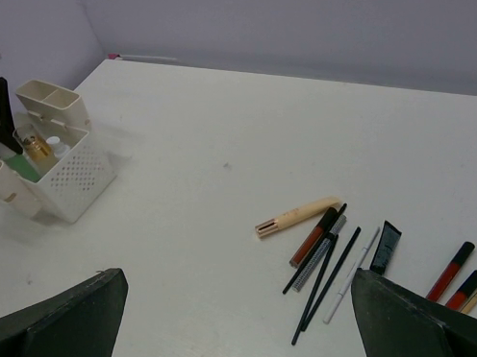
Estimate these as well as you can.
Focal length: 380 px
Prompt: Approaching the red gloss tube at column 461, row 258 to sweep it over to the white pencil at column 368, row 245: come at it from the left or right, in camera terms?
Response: right

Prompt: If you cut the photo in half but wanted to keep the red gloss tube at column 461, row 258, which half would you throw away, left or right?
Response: left

